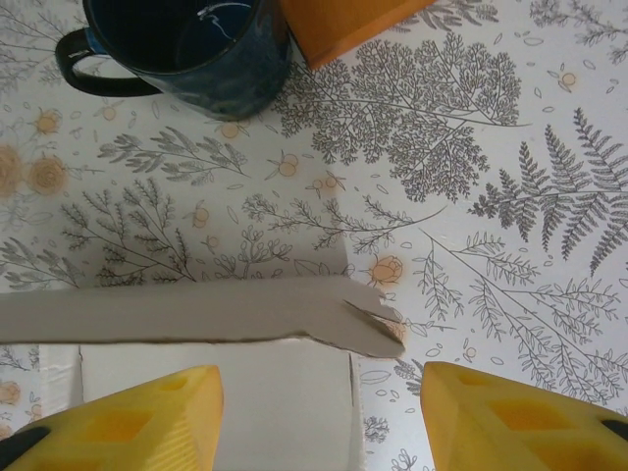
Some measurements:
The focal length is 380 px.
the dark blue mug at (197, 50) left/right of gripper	Left
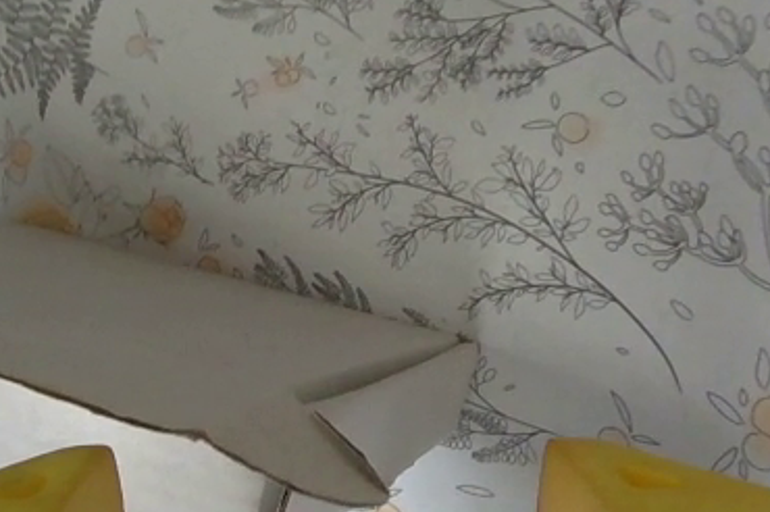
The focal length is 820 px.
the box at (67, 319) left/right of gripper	Left
